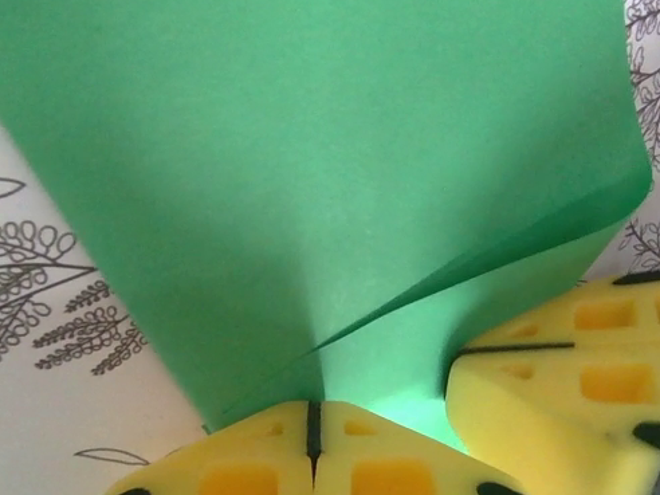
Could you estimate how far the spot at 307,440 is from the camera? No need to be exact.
The spot at 307,440 sits about 3 in away.
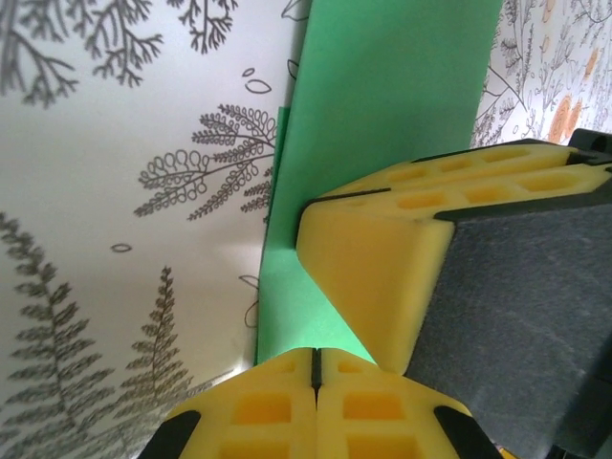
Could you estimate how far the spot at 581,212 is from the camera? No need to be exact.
The spot at 581,212 sits about 2 in away.
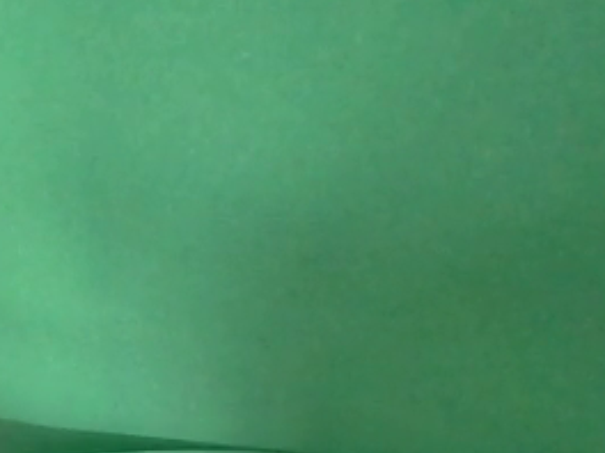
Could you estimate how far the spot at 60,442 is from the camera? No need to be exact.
The spot at 60,442 sits about 4 in away.
